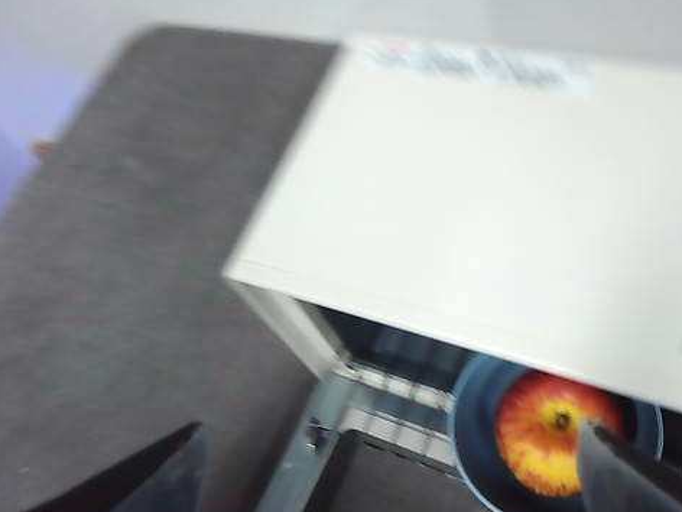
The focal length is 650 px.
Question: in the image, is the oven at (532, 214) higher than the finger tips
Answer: yes

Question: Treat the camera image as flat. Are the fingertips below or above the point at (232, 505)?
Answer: above

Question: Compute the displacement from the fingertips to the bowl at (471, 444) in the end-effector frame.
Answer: 2 in to the right, 5 in down, 8 in forward

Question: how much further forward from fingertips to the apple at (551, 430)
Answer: 8 in

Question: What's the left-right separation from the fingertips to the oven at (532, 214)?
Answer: 3 in to the right

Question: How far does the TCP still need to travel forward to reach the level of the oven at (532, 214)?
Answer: 9 in

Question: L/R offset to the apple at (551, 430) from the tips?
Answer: 3 in to the right

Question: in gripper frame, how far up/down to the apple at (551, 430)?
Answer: 5 in down

